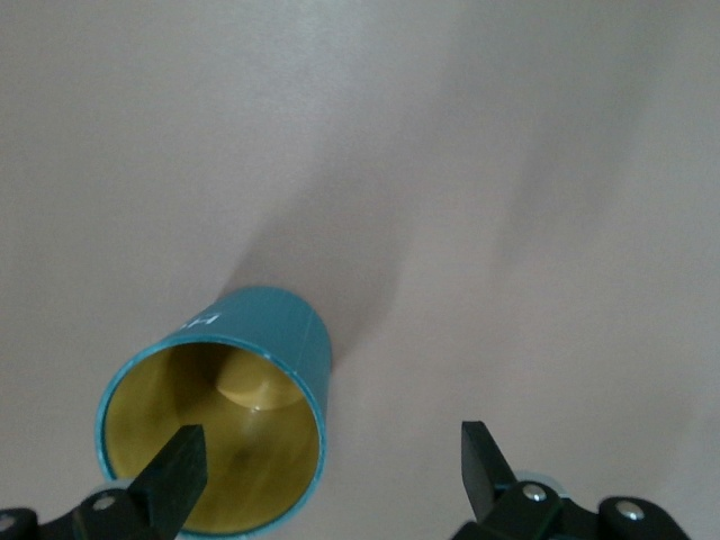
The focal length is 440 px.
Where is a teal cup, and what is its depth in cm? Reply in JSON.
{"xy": [243, 370], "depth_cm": 24.5}
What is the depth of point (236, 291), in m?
0.24
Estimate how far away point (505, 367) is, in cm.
25.5
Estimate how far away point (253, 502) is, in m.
0.17
